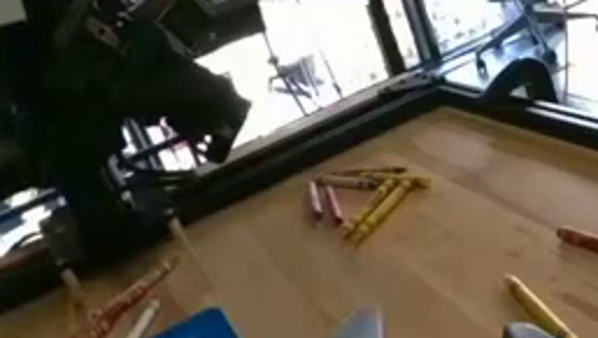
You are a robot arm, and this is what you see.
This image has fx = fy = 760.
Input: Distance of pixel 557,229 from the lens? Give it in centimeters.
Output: 48.6 centimeters
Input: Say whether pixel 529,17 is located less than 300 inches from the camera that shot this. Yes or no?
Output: yes
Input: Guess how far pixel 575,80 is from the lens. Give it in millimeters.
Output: 3313 millimeters
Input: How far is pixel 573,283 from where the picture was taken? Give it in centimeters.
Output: 42.7 centimeters
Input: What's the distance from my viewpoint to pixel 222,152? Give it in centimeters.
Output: 67.1 centimeters
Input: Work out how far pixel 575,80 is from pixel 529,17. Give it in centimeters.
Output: 63.3 centimeters
